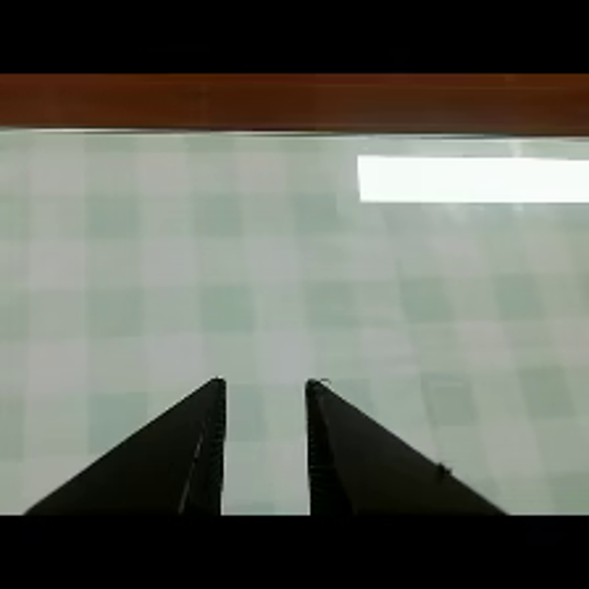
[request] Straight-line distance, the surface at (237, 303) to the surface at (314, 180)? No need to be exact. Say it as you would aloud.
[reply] Thirteen centimetres.
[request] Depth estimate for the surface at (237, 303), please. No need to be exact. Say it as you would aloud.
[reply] Forty-six centimetres.
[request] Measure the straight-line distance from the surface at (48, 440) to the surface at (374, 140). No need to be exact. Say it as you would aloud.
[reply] Thirty-five centimetres.
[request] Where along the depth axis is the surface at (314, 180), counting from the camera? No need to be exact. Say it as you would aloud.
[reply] Fifty-one centimetres.
